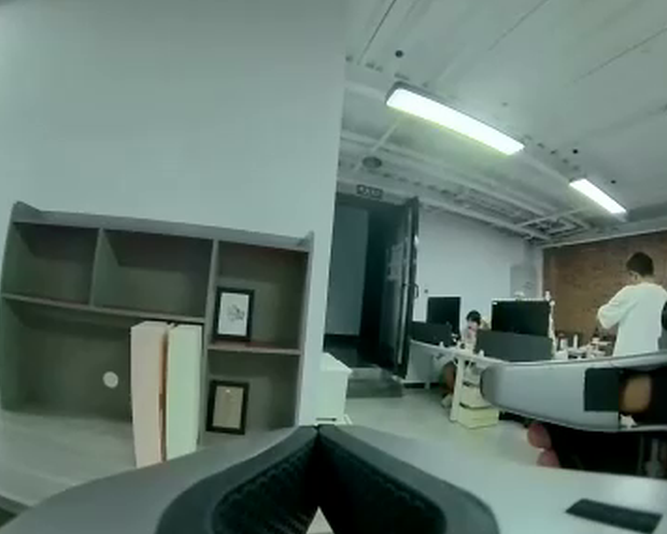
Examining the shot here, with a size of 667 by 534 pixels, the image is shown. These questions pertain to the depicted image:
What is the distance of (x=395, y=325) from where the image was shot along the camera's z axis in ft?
11.976

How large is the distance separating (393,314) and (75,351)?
351.8 cm

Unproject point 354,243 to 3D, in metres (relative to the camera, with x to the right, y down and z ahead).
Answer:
(0.339, -0.386, 4.643)

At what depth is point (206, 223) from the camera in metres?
0.794

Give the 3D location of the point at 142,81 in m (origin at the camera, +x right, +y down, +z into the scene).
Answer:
(-0.631, -0.656, 0.757)

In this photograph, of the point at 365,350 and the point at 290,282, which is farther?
the point at 365,350

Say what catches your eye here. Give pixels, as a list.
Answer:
- desk (25, 449)

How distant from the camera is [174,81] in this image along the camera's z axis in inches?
31.28

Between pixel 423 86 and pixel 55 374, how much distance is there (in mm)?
2805

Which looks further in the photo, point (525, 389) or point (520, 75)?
point (520, 75)

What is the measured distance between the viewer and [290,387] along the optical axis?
820mm

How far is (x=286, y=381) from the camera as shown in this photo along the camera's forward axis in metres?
0.821

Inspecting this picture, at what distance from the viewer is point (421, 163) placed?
2.994 m

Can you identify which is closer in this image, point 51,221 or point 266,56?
point 51,221

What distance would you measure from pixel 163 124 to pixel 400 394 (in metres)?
3.849

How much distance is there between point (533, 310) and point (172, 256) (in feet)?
8.590

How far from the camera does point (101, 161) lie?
2.282 ft

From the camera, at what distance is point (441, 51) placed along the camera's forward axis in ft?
5.585
